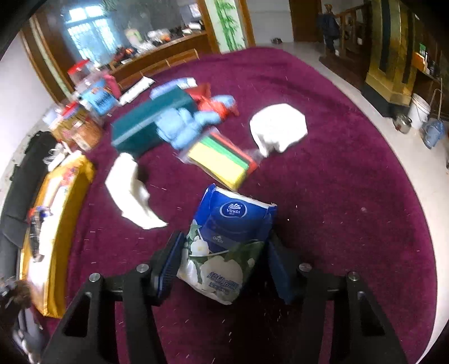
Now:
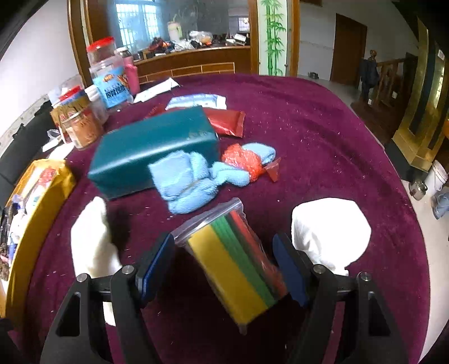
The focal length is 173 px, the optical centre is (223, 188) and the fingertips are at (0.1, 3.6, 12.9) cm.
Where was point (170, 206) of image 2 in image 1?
[173, 143]
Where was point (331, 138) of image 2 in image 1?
[279, 82]
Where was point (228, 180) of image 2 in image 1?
[206, 121]
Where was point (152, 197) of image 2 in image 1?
[160, 148]
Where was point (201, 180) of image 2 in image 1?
[189, 123]
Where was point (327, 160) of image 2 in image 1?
[276, 95]
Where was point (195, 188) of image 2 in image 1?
[187, 128]
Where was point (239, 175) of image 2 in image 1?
[212, 116]
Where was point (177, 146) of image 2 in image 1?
[169, 109]
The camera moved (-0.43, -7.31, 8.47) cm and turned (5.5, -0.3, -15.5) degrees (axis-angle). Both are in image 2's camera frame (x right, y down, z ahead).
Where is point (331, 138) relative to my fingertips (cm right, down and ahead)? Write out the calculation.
Match in image 1: (279, 82)
Lens distortion: large, but it has little effect on this depth
Without the rotation = (279, 82) rotated by (-5.5, 0.3, 15.5) degrees = (300, 121)
Shift in x = 300 - 331 = -31 px
Pixels from centre = 300 - 223 = 77 px
Depth = (focal length × move right - pixels from centre × move ahead) / shift = (173 × (-0.43) - 77 × 8.47) / (-31) = (-74.39 - 652.19) / (-31) = -726.58 / (-31) = 23.4 cm
Right of the camera ≈ 17.7 cm
Down from the camera ≈ -8.2 cm
From the fingertips = (right, down, depth) - fingertips = (17.7, -8.2, 23.4) - (0.1, 3.6, 12.9) = (17.6, -11.8, 10.5) cm
Would the fingertips close on that exact spot? no
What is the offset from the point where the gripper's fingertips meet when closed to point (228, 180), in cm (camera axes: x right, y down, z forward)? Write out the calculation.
Match in image 1: (206, 121)
Lens distortion: too large to triangulate
Estimated depth ≈ 17.0 cm
Right of the camera = (x - centre x) × depth / focal length = (228 - 223) × 17.0 / 173 = 0.5 cm
Down from the camera = (y - centre y) × depth / focal length = (180 - 188) × 17.0 / 173 = -0.8 cm
From the fingertips = (right, down, depth) - fingertips = (0.5, -0.8, 17.0) - (0.1, 3.6, 12.9) = (0.4, -4.4, 4.1) cm
Would the fingertips close on that exact spot? no
